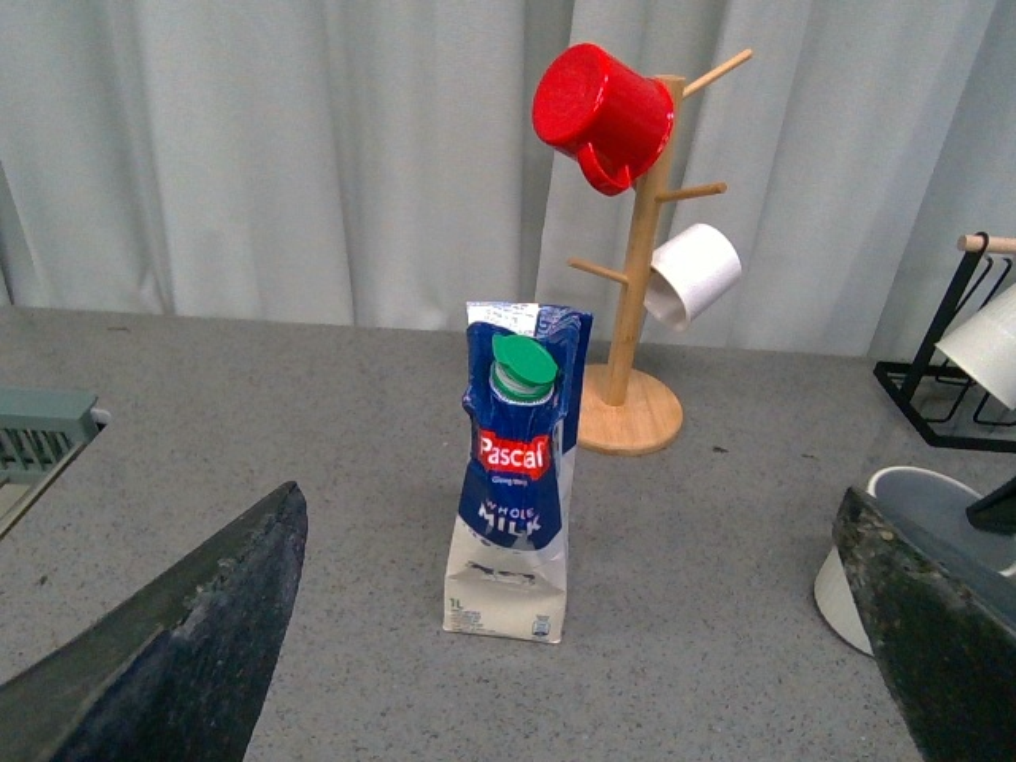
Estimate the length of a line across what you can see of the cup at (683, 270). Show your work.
Physical span ≈ 6.2 cm
Edge pixels: (661, 246), (712, 301)
Span in the image = √((712 − 661)² + (301 − 246)²) = 75 px
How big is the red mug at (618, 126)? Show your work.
Physical span ≈ 9.1 cm
Edge pixels: (551, 66), (655, 159)
Span in the image = √((655 − 551)² + (159 − 66)²) = 140 px
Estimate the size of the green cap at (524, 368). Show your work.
Physical span ≈ 3.1 cm
Edge pixels: (492, 368), (558, 368)
Span in the image = 558 − 492 = 66 px
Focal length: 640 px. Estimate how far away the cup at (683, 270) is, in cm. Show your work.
Depth = focal length × physical span ÷ span in the image = 640 × 6.2 ÷ 75 = 52.9 cm
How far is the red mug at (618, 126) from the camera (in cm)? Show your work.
Depth = focal length × physical span ÷ span in the image = 640 × 9.1 ÷ 140 = 41.6 cm
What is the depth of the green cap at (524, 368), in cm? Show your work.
Depth = focal length × physical span ÷ span in the image = 640 × 3.1 ÷ 66 = 30.1 cm
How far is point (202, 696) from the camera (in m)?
0.072
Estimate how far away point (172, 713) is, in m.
0.067
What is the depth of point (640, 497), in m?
0.509
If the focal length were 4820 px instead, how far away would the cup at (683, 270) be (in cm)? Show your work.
Depth = focal length × physical span ÷ span in the image = 4820 × 6.2 ÷ 75 = 398.5 cm
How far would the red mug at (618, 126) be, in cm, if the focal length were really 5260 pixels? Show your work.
Depth = focal length × physical span ÷ span in the image = 5260 × 9.1 ÷ 140 = 341.9 cm
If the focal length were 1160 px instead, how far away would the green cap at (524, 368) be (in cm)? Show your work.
Depth = focal length × physical span ÷ span in the image = 1160 × 3.1 ÷ 66 = 54.5 cm
